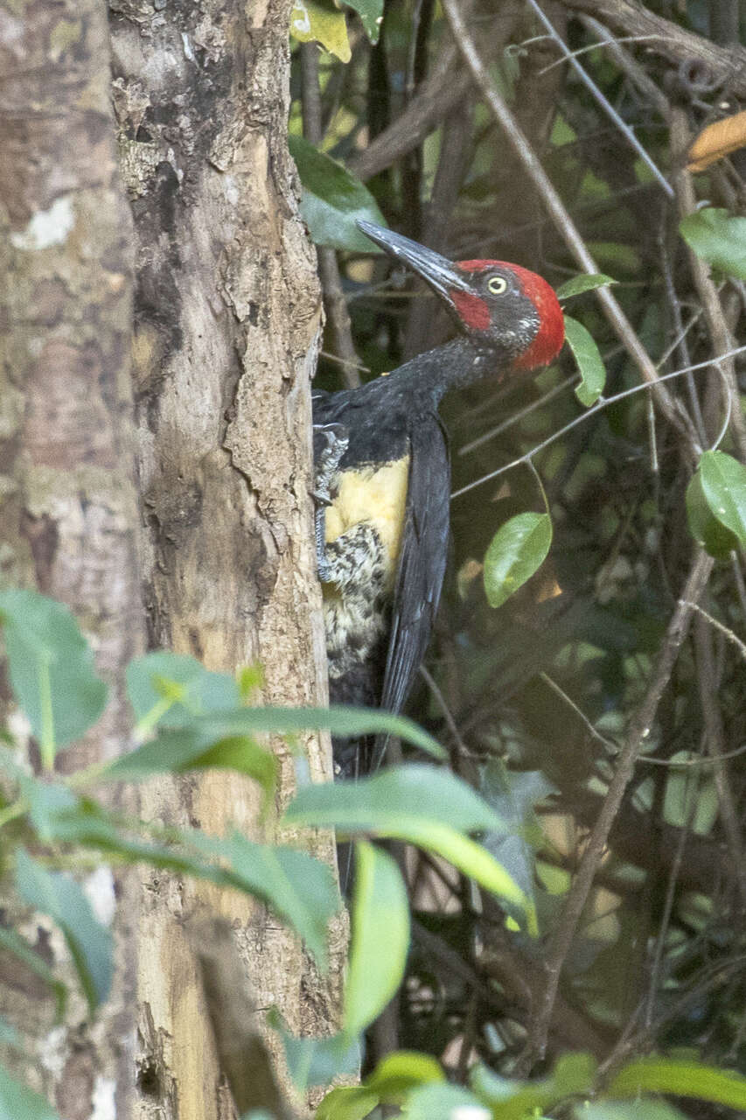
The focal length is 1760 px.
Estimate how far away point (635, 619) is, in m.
1.07
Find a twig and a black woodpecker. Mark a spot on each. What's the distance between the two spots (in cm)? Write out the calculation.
Twig: pixel (610, 808), depth ≈ 88.3 cm
Black woodpecker: pixel (407, 477), depth ≈ 93.8 cm
Gap across the image ≈ 19.6 cm
Depth gap = 93.8 - 88.3 = 5.5 cm
Total distance = sqrt(gap across the image^2 + depth gap^2) = sqrt(19.6^2 + 5.5^2) = 20.4 cm
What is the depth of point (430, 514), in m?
0.93
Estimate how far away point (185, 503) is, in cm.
70.2
